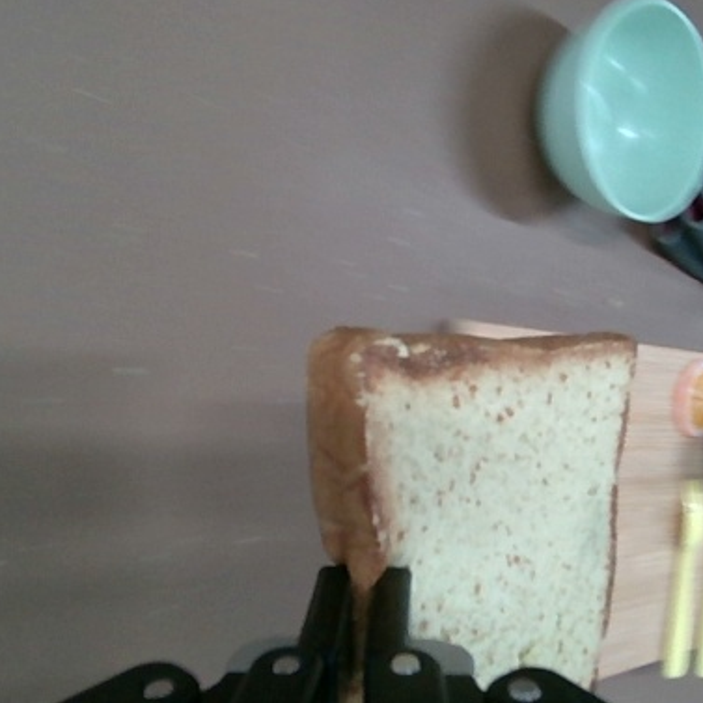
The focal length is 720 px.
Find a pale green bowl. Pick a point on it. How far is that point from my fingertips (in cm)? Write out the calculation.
Where the fingertips would meet: pixel (367, 612), depth ~ 16.4 cm
Pale green bowl: pixel (627, 99), depth ~ 43.1 cm
Forward = object depth - fingertip depth = 43.1 - 16.4 = 26.7 cm
Right of the fingertips ~ 13.8 cm
Down from the fingertips ~ -21.0 cm
Straight-line distance = sqrt(forward**2 + right**2 + down**2) = sqrt(26.7**2 + 13.8**2 + (-21.0)**2) = 36.7 cm
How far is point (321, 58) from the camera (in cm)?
33.6
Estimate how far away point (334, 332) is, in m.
0.164
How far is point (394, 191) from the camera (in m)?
0.369
